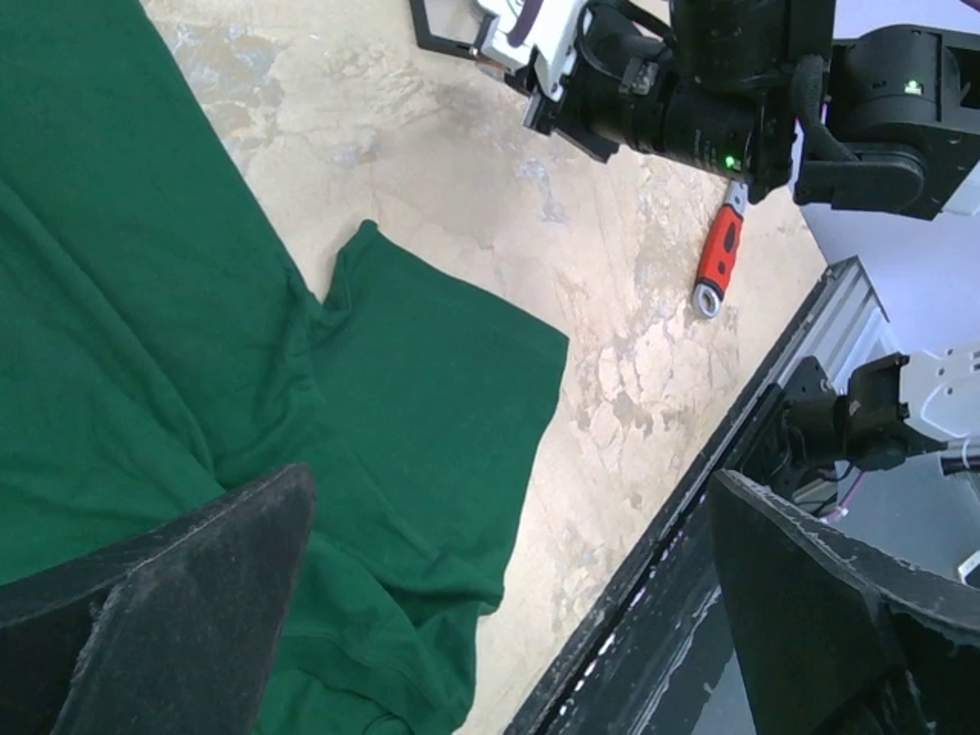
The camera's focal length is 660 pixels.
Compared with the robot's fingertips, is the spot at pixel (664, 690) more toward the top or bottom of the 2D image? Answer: The spot at pixel (664, 690) is closer to the bottom edge than the robot's fingertips.
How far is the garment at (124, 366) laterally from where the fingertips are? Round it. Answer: That's 8 inches to the left.
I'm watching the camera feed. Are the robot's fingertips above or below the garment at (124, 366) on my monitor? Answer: In the shot, the robot's fingertips are below the garment at (124, 366).
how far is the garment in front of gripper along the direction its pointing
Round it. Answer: Roughly 5 inches ahead of the tips.
